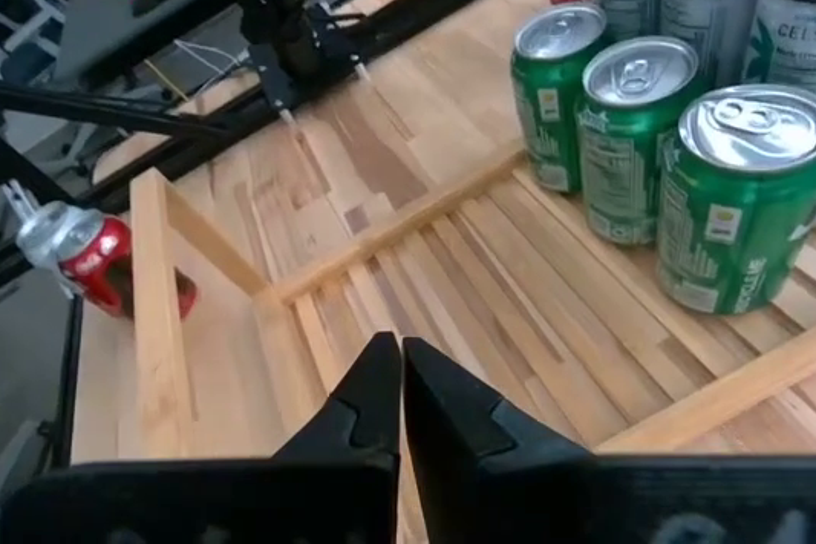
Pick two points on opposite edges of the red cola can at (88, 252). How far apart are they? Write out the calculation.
Actual size ≈ 6.6 cm
Edges: (69, 284), (111, 217)
Size in pixels = sqrt((111 - 69)^2 + (284 - 217)^2) = 79 px
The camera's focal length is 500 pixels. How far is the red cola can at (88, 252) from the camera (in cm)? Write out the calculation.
Distance from the camera = focal length * actual size / size in pixels = 500 * 6.6 / 79 = 41.8 cm
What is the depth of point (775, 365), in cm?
26.8
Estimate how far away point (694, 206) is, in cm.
23.5
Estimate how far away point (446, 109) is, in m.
0.509
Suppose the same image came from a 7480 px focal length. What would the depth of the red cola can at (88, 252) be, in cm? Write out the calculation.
Distance from the camera = focal length * actual size / size in pixels = 7480 * 6.6 / 79 = 624.9 cm
